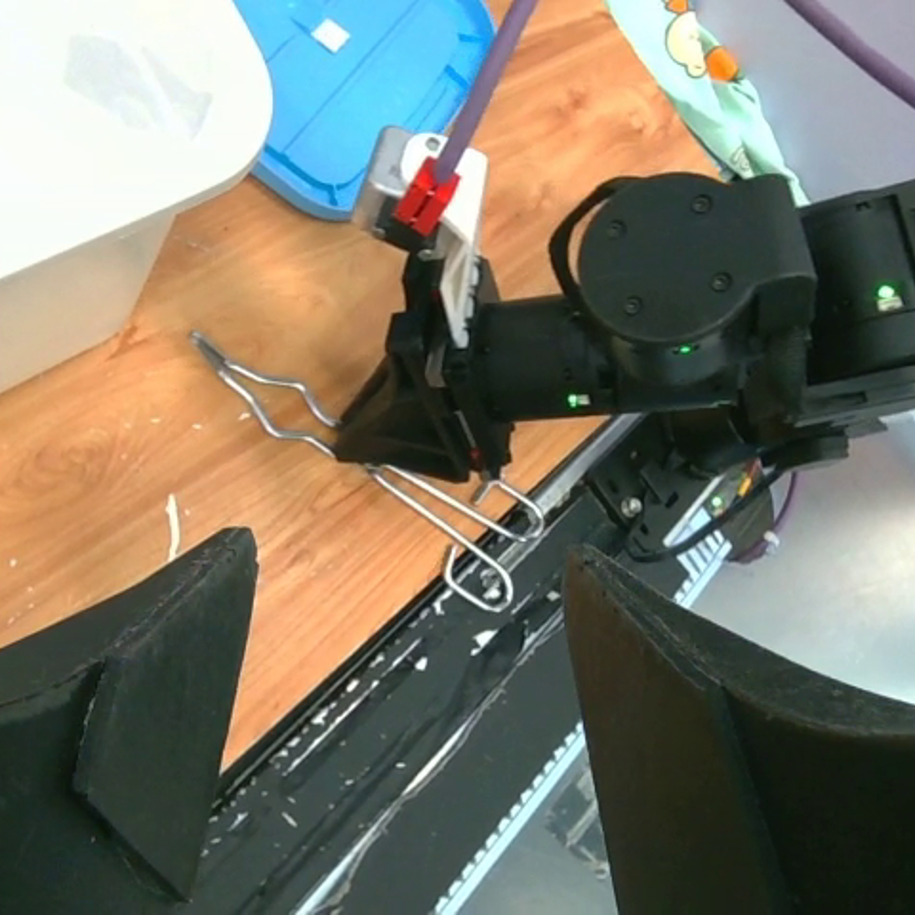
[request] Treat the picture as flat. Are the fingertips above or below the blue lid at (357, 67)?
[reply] Below
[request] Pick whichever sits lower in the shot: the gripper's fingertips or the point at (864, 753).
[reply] The point at (864, 753)
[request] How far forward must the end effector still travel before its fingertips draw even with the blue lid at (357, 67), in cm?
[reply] Approximately 42.6 cm
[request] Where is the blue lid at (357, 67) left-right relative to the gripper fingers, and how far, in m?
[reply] Left by 0.043 m
